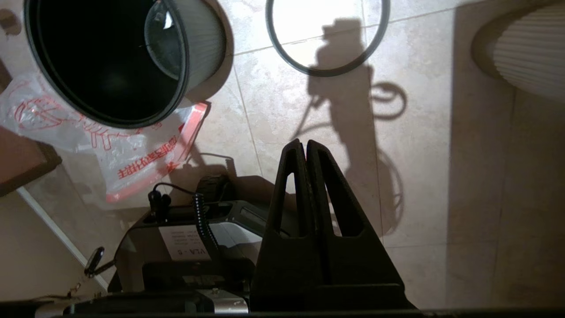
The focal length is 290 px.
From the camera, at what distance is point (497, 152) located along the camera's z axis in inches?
26.92

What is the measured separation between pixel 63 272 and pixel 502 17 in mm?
1420

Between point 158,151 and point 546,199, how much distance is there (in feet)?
3.35

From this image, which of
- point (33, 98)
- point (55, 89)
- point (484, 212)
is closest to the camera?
point (55, 89)

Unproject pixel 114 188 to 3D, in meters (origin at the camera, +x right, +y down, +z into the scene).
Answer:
(-0.471, 0.082, 0.791)

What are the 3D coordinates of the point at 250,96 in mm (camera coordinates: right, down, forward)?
(-80, -156, 702)

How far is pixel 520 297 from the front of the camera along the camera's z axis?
33.69 inches

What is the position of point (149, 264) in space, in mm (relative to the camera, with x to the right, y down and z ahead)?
(-301, 237, 639)

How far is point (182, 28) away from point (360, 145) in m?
0.48

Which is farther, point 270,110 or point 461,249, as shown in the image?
point 461,249

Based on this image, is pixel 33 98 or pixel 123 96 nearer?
pixel 123 96

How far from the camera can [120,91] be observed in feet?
1.79

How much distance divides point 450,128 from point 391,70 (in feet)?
0.67

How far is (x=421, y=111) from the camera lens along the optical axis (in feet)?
2.18

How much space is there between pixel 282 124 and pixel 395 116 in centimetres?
27.4

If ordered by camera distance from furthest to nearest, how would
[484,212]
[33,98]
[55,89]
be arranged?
[484,212] > [33,98] > [55,89]

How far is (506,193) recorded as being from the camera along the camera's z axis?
72.4 centimetres

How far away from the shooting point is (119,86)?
21.79 inches

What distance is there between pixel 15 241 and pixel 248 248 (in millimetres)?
804

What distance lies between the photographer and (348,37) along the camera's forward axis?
618 mm

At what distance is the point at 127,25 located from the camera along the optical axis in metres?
0.60

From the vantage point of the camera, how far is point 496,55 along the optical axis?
0.51 metres

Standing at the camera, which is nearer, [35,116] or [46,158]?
[35,116]
